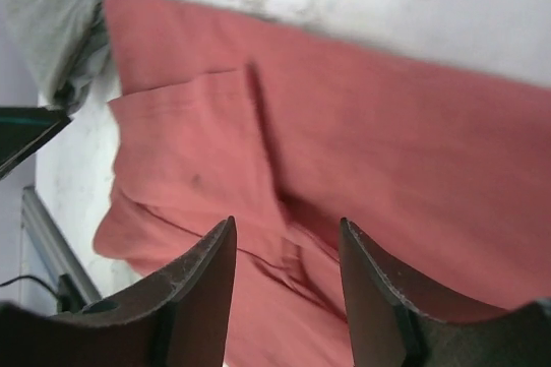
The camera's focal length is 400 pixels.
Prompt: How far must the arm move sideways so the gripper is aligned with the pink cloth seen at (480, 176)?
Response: 8.2 centimetres to the right.

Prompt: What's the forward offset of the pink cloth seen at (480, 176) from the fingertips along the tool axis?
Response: 2.6 centimetres.

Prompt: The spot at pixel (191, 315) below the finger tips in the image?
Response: Yes.

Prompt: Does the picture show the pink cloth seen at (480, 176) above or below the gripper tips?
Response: Above.

